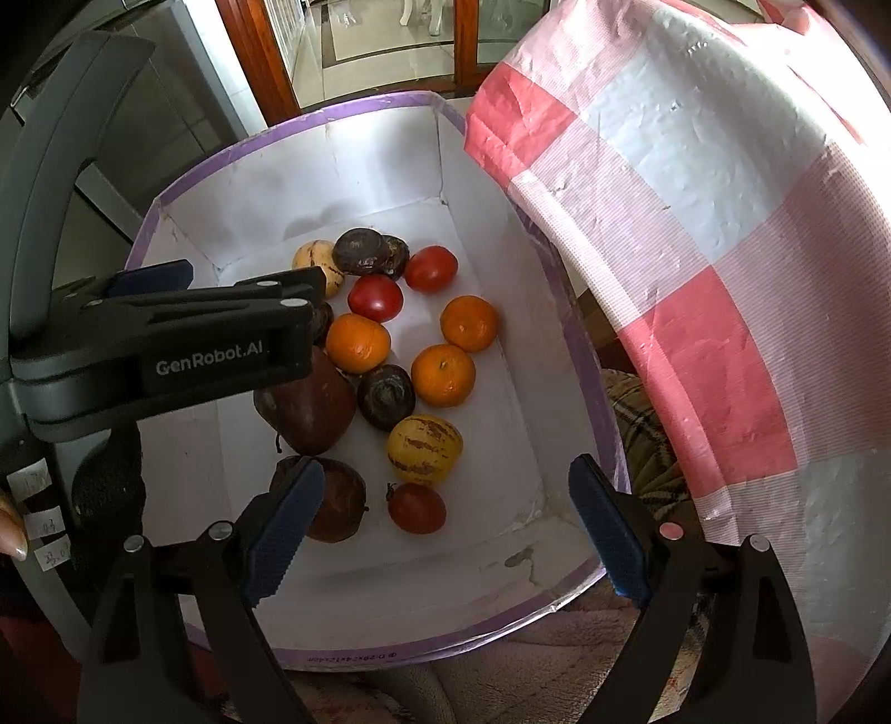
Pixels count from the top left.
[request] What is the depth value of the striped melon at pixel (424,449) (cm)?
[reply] 20.5cm.
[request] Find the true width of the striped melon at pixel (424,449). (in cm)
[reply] 4.5cm
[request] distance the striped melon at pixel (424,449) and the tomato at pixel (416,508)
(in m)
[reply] roughly 0.040m
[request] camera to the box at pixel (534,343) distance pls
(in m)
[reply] It's 0.194m away.
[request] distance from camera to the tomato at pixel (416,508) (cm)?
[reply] I'd say 20.4cm.
